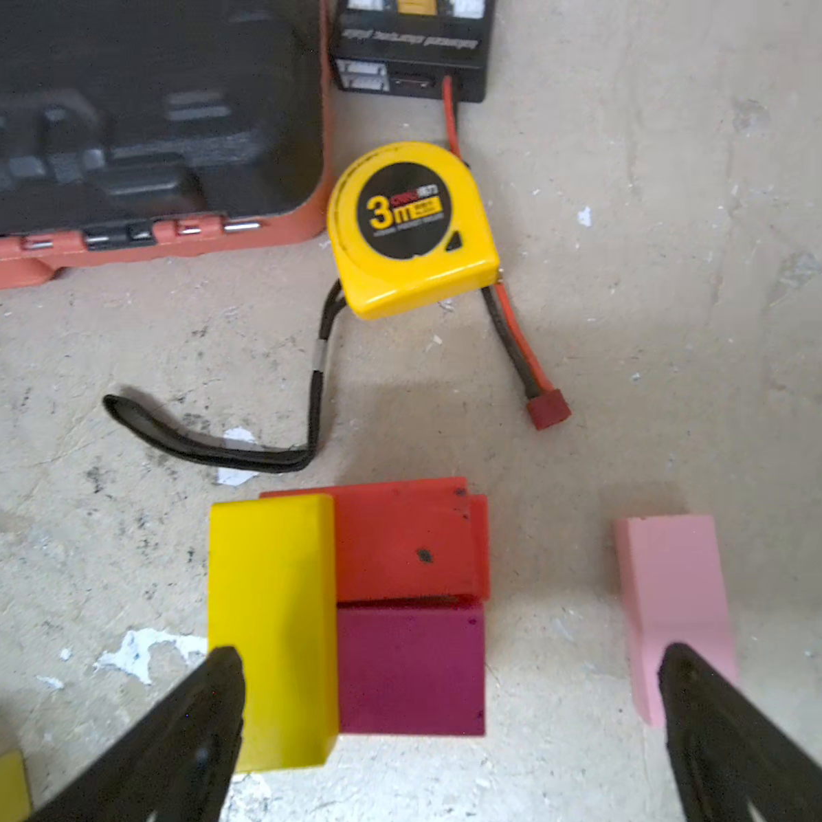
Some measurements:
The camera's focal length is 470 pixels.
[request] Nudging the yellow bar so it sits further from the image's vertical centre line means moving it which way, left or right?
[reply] left
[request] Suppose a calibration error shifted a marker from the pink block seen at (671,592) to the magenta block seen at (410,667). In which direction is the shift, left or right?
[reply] left
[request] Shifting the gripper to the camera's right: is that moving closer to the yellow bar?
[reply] no
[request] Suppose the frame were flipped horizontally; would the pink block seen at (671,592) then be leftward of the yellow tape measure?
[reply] yes
